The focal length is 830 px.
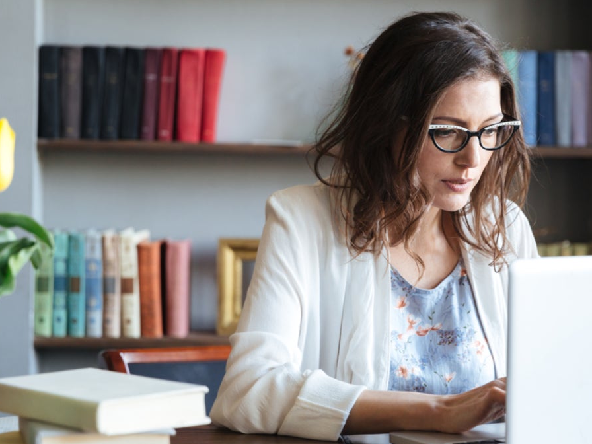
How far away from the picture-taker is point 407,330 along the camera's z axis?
5.08ft

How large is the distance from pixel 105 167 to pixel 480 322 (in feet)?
5.42

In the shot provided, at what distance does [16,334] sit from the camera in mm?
2604

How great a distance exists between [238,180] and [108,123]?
0.49m

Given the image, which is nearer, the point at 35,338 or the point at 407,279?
the point at 407,279

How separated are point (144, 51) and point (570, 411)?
79.5 inches

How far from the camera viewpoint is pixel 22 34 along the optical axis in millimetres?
2614

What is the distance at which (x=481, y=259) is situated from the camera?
1.62m

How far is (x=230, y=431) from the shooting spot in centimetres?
120

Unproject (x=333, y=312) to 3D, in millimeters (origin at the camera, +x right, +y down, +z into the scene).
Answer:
(69, 165, 1514)

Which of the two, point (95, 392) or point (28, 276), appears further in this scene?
point (28, 276)

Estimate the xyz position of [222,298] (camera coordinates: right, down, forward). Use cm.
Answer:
(-24, 25, 266)

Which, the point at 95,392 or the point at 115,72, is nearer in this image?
the point at 95,392

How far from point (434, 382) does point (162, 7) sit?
1801mm

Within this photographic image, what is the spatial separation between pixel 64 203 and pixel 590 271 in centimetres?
224

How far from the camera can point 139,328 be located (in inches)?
103

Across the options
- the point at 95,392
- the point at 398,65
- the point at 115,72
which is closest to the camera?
the point at 95,392

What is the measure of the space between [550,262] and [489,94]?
0.68 metres

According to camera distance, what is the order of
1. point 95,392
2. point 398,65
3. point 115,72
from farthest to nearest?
point 115,72 > point 398,65 > point 95,392

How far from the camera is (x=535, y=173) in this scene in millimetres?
2951

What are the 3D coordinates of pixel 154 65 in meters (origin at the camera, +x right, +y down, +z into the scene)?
(-0.44, -0.49, 2.60)

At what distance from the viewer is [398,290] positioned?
157cm

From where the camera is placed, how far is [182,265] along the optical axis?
263cm
